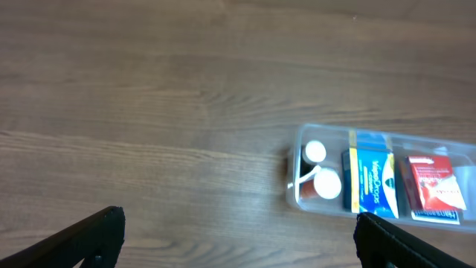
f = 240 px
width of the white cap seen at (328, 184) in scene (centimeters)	3.5
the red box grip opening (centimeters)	7.9
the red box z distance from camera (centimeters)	37.9
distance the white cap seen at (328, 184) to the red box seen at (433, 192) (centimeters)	21.0
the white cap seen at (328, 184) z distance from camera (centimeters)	30.7
